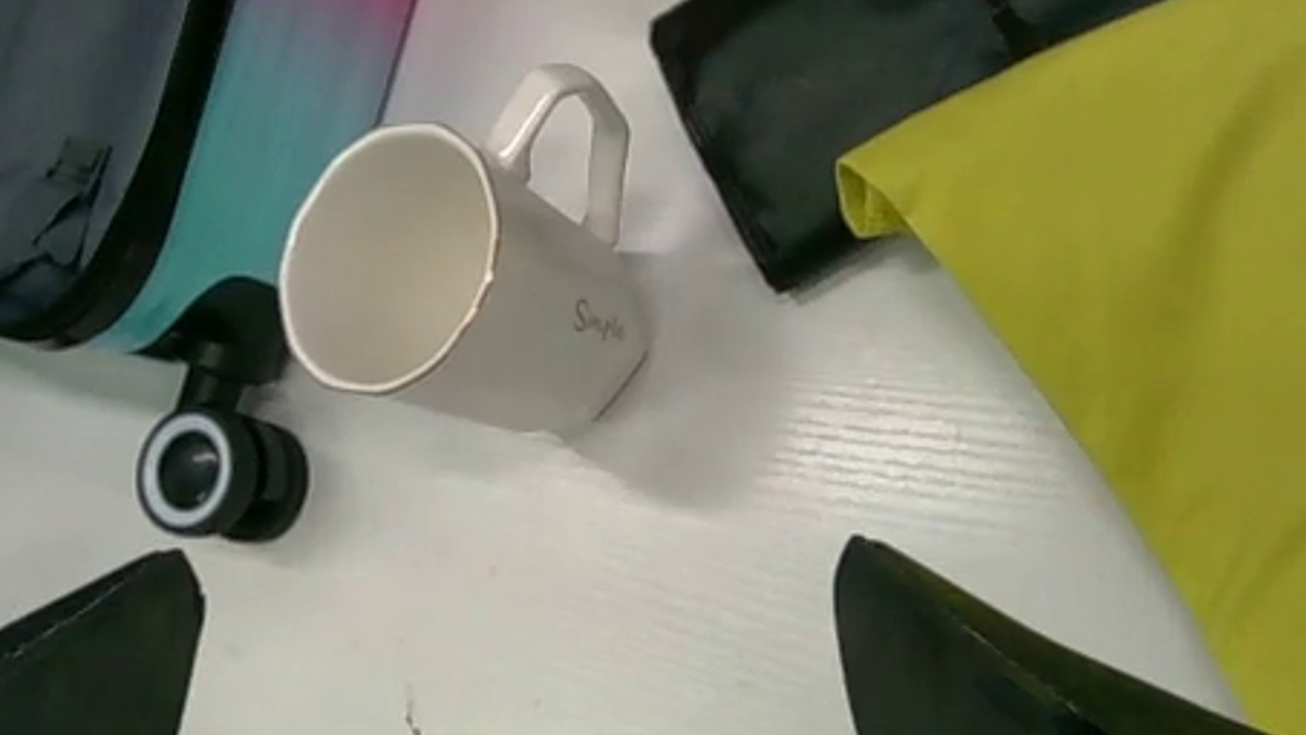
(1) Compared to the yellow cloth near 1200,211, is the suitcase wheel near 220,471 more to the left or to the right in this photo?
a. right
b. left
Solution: b
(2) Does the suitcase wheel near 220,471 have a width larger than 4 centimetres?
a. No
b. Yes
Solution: b
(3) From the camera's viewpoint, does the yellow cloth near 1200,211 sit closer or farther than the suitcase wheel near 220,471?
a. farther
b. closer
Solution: b
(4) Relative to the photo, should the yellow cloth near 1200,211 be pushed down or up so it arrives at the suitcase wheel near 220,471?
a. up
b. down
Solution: b
